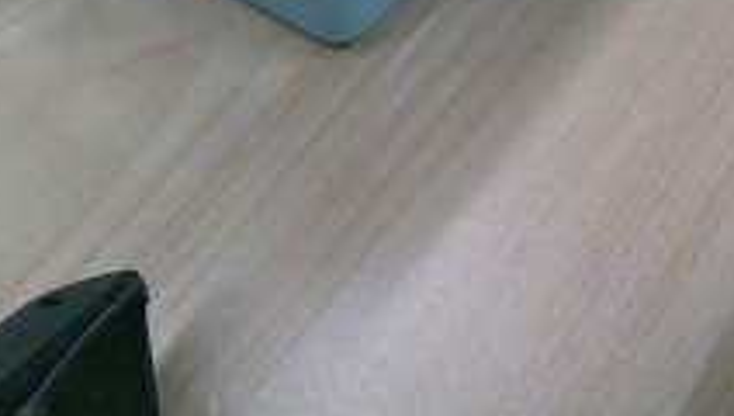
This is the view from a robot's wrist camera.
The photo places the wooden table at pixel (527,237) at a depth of 0.110 m.
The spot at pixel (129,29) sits 0.135 m from the camera.
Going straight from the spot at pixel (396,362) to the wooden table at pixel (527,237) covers 0.027 m.
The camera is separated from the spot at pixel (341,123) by 0.122 m.
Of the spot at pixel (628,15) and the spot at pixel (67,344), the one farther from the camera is the spot at pixel (628,15).
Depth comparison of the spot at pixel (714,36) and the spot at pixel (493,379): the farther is the spot at pixel (714,36).
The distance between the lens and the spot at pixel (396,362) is 0.101 m.
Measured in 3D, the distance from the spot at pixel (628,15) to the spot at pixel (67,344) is 0.105 m.
